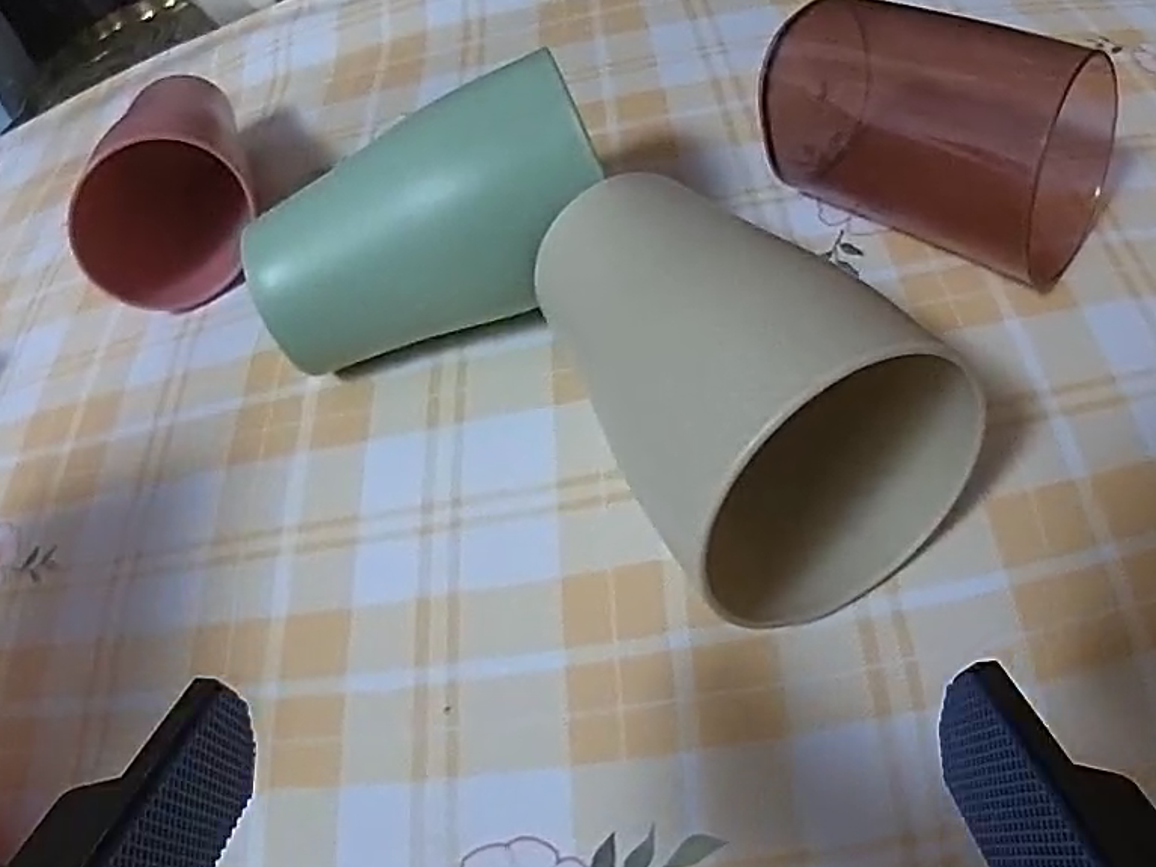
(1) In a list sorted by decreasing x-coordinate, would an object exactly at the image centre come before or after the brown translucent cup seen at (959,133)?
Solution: after
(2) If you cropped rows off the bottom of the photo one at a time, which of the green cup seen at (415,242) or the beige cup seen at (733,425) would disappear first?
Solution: the beige cup
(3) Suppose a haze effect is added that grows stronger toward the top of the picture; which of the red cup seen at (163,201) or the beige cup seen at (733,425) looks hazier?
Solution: the red cup
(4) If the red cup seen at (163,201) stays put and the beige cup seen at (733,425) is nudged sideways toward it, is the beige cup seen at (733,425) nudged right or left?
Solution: left
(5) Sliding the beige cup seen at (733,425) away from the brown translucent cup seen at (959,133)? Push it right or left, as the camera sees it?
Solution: left
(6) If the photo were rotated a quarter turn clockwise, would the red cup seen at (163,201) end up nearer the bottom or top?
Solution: top
